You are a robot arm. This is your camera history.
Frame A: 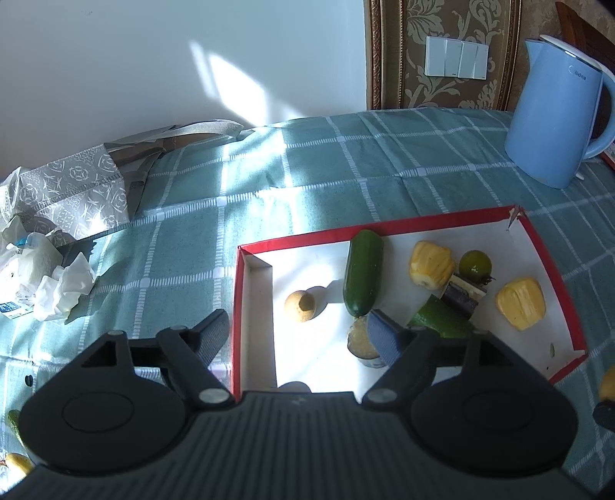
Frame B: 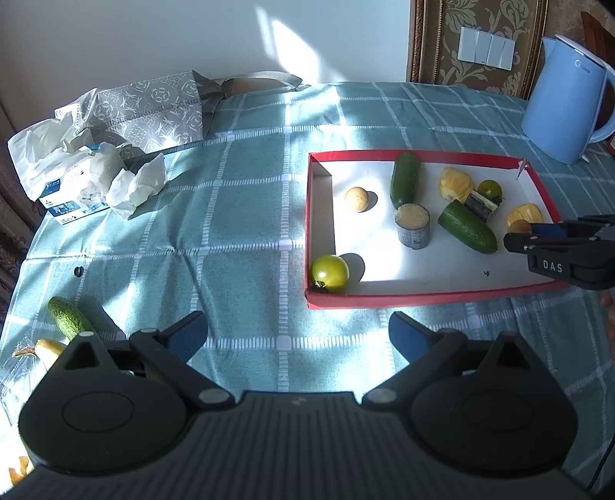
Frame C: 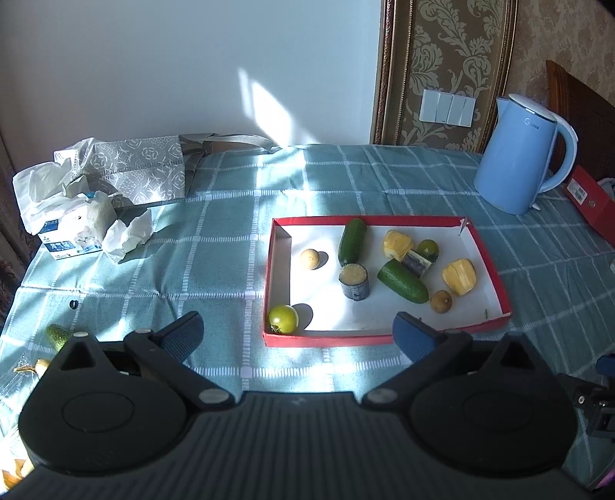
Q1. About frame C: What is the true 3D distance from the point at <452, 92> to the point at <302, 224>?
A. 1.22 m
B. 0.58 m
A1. B. 0.58 m

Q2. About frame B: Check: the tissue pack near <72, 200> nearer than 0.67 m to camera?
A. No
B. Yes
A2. B. Yes

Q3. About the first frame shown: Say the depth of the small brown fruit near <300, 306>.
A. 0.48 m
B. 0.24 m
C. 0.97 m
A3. B. 0.24 m

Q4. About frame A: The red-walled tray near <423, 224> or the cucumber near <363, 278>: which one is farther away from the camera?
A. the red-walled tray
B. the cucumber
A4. A. the red-walled tray

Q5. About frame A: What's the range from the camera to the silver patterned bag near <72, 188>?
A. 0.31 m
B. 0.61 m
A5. A. 0.31 m

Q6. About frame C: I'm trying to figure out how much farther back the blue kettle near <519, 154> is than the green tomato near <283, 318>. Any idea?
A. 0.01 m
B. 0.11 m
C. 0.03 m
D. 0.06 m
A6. B. 0.11 m

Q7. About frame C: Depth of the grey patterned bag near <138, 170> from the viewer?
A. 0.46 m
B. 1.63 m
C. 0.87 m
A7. A. 0.46 m

